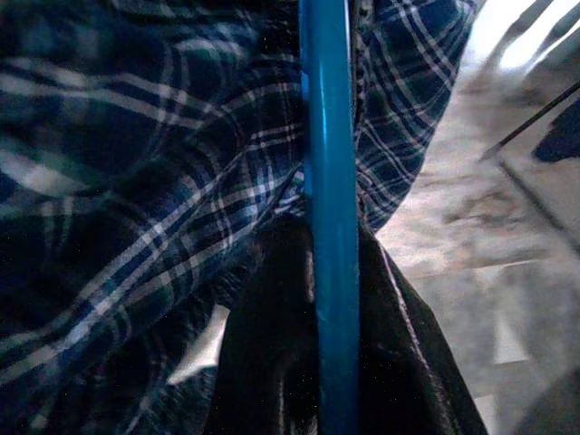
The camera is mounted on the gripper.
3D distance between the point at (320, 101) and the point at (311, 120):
0.3 cm.
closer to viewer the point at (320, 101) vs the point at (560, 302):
The point at (320, 101).
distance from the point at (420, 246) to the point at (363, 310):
94.5 cm.
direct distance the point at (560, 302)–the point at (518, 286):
12.3 cm.
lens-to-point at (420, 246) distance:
94.7 cm.
